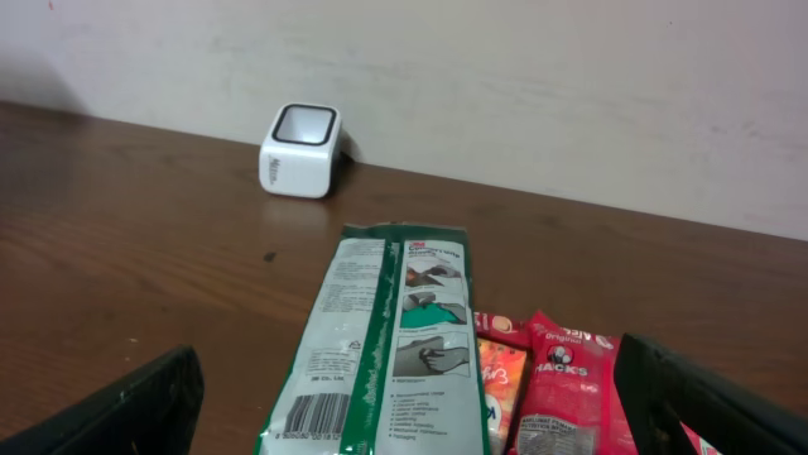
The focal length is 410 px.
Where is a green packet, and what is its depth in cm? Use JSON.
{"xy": [380, 397], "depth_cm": 25.5}
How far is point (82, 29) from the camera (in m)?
0.631
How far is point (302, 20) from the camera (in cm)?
55.9
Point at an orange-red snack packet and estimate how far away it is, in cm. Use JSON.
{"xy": [503, 359], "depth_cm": 28.3}
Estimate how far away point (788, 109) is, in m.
0.497
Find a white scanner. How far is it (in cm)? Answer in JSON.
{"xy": [298, 157], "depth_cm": 49.6}
